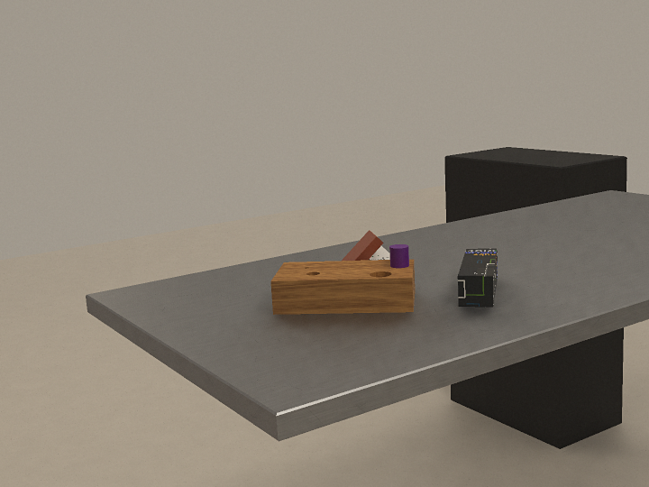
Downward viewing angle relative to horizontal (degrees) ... 12°
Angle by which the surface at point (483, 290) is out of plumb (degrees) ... 0°
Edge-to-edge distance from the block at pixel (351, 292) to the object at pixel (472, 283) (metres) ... 0.06 meters
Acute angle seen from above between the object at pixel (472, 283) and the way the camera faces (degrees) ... 14°
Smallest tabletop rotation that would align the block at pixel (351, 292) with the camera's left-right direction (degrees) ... 7°
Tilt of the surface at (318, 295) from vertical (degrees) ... 0°
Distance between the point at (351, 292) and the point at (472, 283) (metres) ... 0.16 meters
